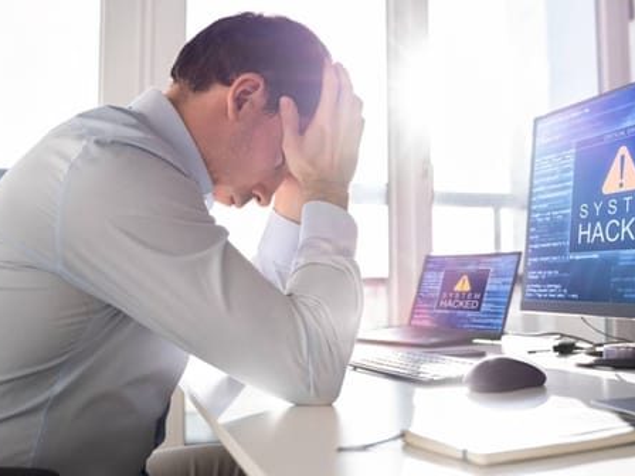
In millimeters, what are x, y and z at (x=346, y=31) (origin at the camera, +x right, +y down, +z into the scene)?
(105, -737, 2631)

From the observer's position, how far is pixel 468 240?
2701mm

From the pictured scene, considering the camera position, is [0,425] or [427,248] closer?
[0,425]

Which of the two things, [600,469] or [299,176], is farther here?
[299,176]

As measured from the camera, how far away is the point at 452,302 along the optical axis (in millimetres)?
1911

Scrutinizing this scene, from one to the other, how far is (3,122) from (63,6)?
1.30 ft

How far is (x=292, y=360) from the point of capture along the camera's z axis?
87 centimetres

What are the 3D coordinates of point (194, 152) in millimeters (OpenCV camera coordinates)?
(-187, -132, 1161)

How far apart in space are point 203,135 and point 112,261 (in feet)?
1.13

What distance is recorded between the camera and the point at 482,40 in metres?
2.76

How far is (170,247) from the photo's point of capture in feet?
2.85

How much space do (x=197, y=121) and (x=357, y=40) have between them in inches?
63.6

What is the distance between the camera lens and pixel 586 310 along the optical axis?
47.0 inches

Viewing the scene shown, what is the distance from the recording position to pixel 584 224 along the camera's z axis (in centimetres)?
124

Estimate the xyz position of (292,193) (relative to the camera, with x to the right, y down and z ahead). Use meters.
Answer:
(-0.05, -0.09, 1.56)

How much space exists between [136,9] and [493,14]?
1.32m

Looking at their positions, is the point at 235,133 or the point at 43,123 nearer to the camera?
the point at 235,133

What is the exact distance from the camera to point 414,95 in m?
2.64

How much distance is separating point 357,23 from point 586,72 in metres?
1.01

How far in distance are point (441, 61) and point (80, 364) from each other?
204 centimetres

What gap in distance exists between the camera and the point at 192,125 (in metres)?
1.16

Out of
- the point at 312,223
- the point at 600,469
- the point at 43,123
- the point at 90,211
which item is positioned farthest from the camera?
the point at 43,123

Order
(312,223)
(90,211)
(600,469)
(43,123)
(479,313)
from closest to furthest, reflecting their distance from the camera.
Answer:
(600,469)
(90,211)
(312,223)
(479,313)
(43,123)
